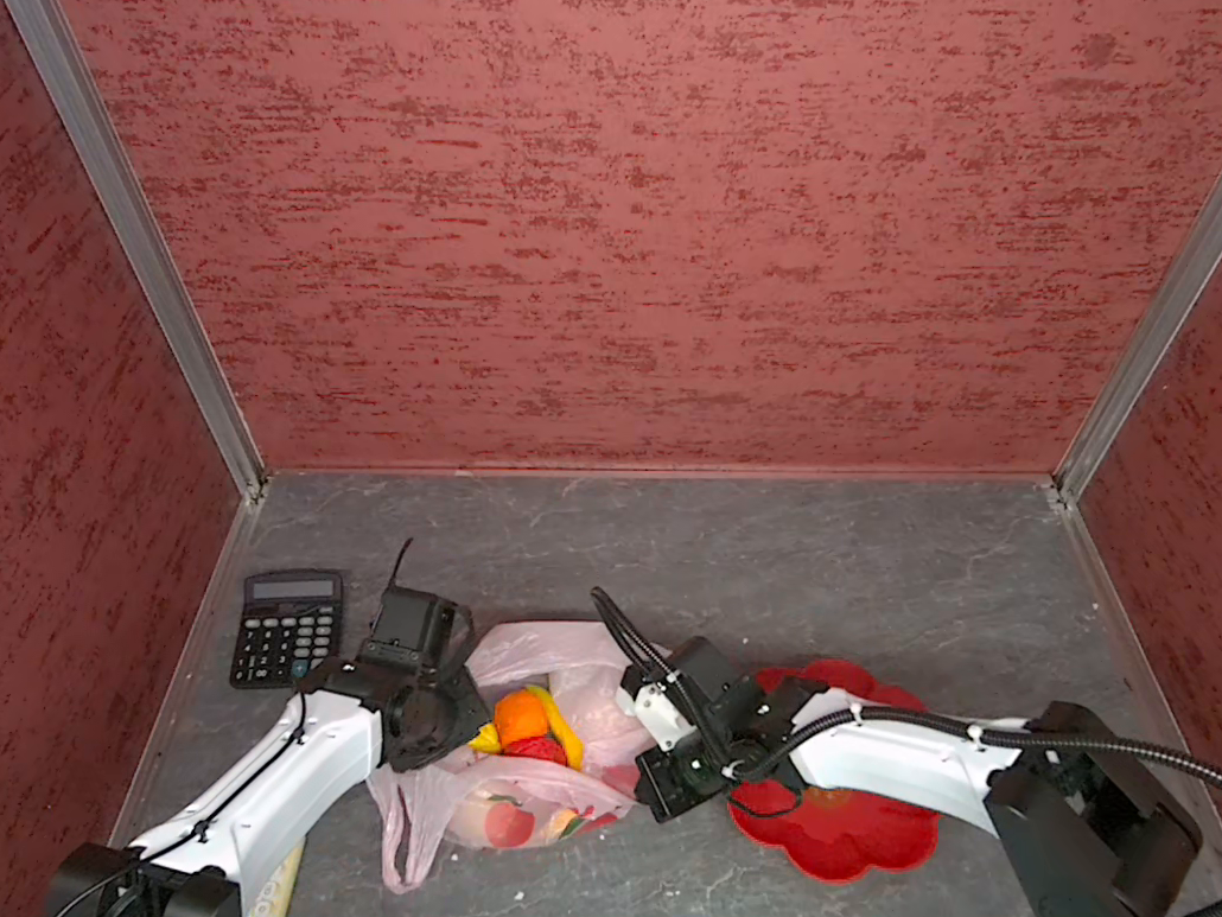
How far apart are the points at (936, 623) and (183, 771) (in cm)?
90.7
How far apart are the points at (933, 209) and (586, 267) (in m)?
0.394
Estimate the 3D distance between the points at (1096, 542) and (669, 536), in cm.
61.6
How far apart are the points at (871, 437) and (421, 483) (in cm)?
64.4
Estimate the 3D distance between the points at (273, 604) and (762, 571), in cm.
62.1
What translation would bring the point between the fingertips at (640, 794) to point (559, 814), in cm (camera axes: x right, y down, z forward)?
-8.3, 1.6, -1.8
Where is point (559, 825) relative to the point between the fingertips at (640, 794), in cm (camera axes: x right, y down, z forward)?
-8.3, 2.8, -1.2
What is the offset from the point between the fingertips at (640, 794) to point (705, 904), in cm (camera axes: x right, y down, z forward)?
6.5, 10.1, -3.6
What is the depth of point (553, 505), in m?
1.212
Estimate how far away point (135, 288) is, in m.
0.994
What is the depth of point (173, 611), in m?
1.091
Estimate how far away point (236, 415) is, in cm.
118.8
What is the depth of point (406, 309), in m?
1.059
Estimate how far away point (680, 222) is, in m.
0.962
